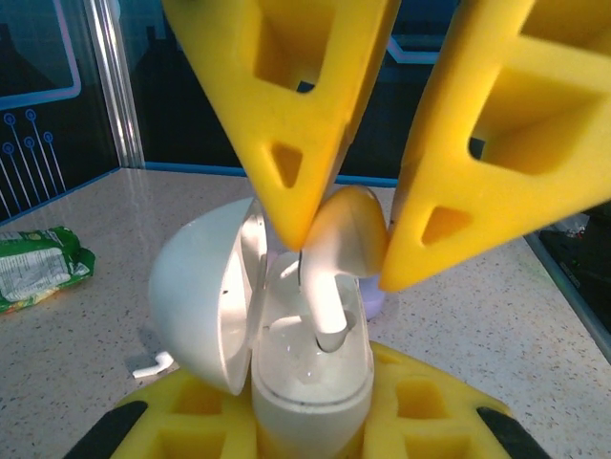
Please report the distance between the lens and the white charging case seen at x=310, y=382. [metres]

0.058 m.

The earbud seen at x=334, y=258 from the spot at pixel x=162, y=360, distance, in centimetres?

27.2 cm.

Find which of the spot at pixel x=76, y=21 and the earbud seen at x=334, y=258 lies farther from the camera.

The spot at pixel x=76, y=21.

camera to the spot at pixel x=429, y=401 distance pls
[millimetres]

67 mm.

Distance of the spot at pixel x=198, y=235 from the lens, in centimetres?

6.3 cm.

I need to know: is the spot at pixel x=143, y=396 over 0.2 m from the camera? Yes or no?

No.

